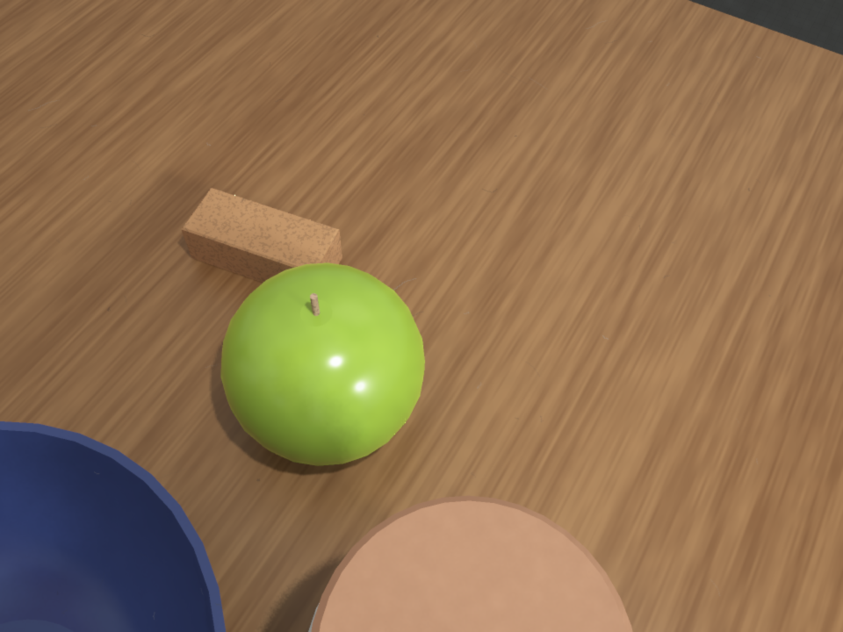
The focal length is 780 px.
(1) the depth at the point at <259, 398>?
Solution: Around 26.9 cm
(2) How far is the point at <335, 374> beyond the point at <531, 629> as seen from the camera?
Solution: Around 9.4 cm
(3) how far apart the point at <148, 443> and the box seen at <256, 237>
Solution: Around 10.0 cm
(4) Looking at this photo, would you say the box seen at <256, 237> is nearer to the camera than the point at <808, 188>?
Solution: Yes
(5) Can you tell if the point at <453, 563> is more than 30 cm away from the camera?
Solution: No
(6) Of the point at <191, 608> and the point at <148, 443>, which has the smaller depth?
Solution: The point at <191, 608>
